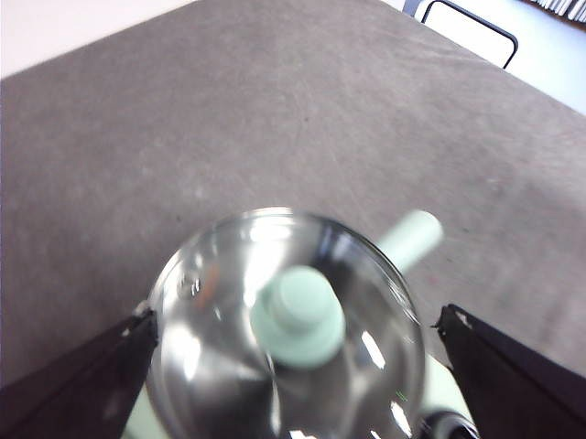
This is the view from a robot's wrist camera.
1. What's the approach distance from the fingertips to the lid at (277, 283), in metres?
The lid at (277, 283) is 0.077 m ahead.
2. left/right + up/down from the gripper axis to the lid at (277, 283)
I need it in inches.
It's 0.5 in to the left and 1.2 in down.
